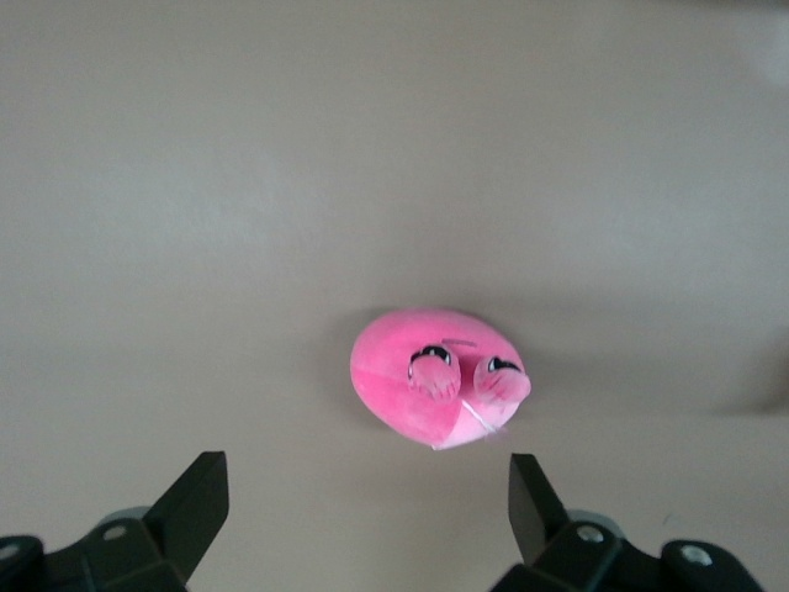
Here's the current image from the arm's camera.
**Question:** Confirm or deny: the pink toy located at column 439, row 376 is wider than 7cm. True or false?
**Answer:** true

